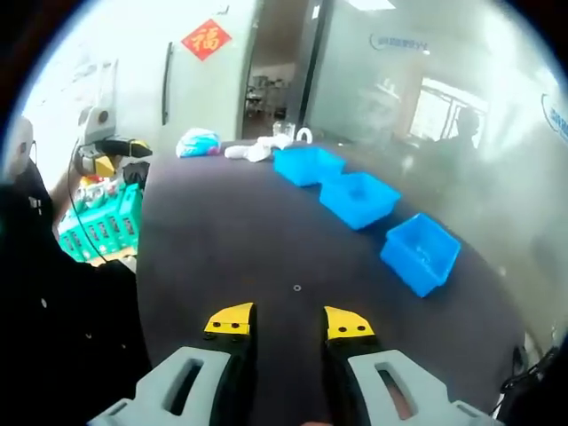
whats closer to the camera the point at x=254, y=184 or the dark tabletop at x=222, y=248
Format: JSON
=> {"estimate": "dark tabletop at x=222, y=248"}
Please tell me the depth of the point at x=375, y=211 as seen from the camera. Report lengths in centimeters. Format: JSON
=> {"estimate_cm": 33.8}
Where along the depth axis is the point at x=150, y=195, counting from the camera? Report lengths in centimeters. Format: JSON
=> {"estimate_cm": 32.1}
